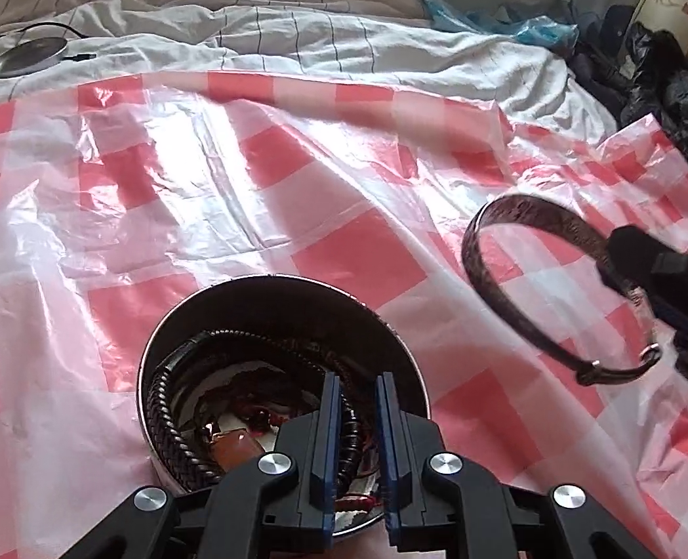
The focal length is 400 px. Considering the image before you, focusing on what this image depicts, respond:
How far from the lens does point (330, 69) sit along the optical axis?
48.6cm

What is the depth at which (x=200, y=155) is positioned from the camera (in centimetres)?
25.1

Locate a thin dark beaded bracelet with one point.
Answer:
(351,434)

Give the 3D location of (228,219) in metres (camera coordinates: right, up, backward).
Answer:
(-0.067, 0.035, -0.228)

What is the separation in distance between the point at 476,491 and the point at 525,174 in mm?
442

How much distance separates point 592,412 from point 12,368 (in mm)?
304

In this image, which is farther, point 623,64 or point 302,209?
point 623,64

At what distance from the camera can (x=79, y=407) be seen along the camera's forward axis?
0.125m

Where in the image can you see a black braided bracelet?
[164,414]

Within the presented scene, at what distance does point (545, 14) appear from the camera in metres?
0.931

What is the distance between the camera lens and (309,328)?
16.2cm

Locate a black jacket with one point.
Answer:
[683,106]

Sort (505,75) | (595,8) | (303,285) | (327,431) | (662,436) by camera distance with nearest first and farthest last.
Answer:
(327,431)
(303,285)
(662,436)
(505,75)
(595,8)

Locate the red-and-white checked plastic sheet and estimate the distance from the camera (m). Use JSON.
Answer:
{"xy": [27, 250], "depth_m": 0.150}

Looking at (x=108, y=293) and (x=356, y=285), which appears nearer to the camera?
(x=108, y=293)

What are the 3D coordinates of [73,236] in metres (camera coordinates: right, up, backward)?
(-0.139, 0.022, -0.174)

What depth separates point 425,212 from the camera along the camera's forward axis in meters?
0.290

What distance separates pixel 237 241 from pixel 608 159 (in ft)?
2.170

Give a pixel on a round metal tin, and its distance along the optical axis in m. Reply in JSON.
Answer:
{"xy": [145, 375], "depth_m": 0.109}

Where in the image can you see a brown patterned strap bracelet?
[471, 257]

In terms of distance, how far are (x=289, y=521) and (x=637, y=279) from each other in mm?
119

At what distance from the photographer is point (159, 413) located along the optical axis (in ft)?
0.339

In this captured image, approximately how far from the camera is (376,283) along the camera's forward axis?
21.2 centimetres
